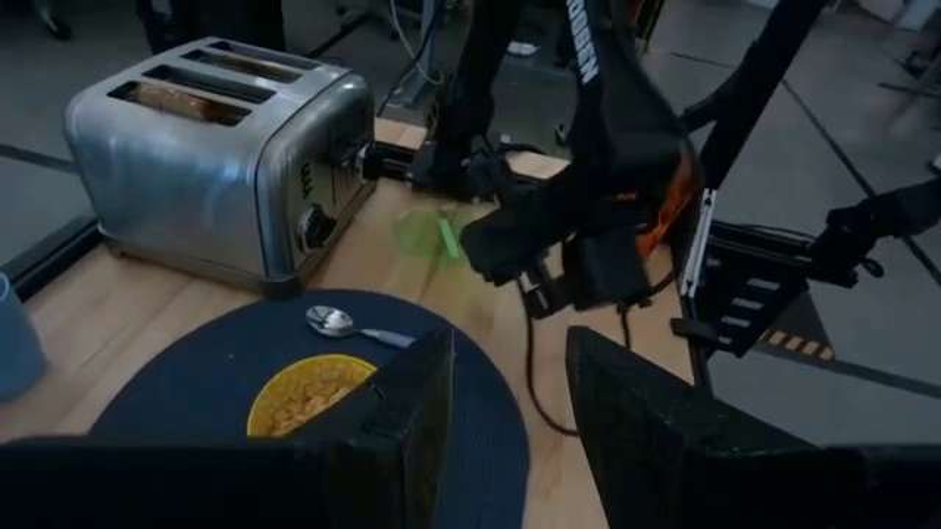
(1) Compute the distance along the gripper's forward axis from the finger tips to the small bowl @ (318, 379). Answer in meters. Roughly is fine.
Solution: About 0.28 meters
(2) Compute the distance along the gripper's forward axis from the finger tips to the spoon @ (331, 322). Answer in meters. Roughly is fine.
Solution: About 0.37 meters
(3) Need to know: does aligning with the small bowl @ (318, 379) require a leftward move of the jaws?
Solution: Yes
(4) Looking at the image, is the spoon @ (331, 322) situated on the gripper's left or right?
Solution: Left
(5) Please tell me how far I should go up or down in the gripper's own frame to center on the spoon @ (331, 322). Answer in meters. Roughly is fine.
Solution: 0.18 meters down
